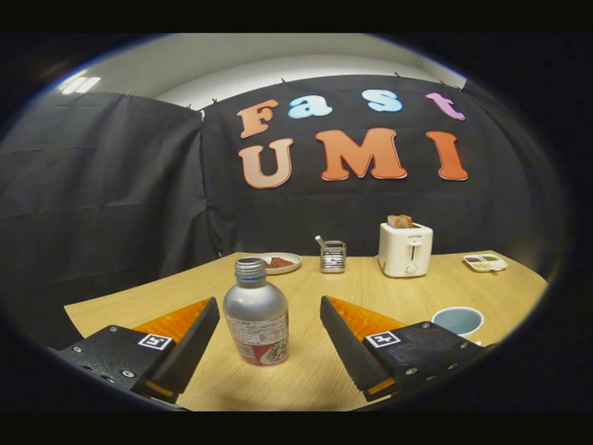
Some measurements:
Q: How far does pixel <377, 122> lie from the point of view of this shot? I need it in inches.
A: 28.6
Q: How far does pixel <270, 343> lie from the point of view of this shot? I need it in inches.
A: 7.0
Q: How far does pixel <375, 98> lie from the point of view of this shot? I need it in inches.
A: 27.6
